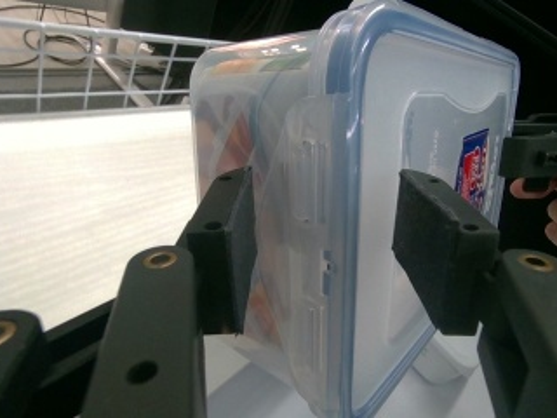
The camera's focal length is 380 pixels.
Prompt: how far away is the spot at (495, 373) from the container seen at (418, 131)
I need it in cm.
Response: Just about 11.5 cm.

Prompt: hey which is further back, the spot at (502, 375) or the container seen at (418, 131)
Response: The farther one is the container seen at (418, 131).

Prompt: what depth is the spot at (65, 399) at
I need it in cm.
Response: 6.6 cm or so.

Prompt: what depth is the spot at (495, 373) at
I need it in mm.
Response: 71 mm.

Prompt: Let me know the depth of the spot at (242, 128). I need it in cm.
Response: Close to 14.7 cm.

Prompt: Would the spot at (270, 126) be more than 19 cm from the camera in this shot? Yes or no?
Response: no

